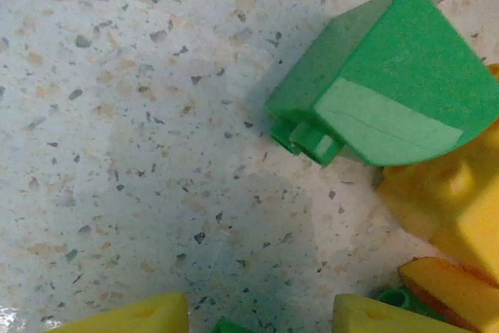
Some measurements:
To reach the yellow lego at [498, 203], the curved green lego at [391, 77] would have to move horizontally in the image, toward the right.
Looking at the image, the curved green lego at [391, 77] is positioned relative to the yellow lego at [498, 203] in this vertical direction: up.
